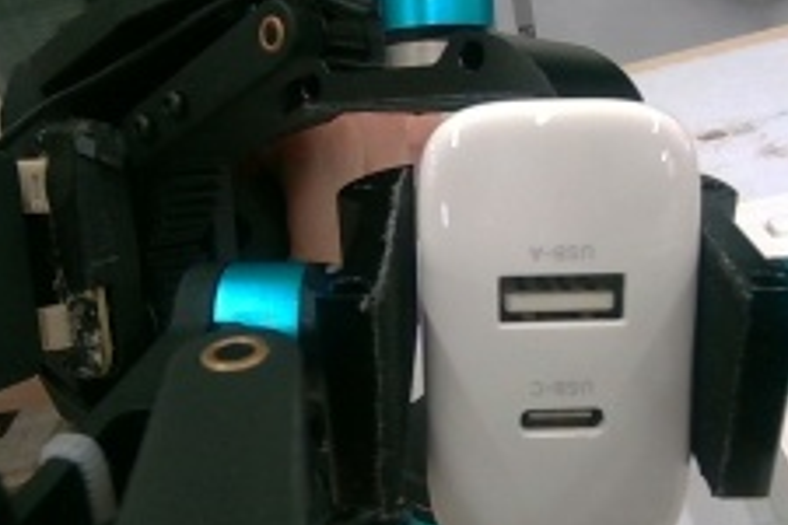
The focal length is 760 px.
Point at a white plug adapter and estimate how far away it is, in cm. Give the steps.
Location: (558, 180)
Edges: (425, 327), (691, 327)
Size in the image = 691 - 425 = 266 px
Actual size ~ 3.3 cm
Distance = focal length * actual size / size in the image = 760 * 3.3 / 266 = 9.4 cm
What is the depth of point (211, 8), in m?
0.121
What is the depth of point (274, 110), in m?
0.120
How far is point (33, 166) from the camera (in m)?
0.136
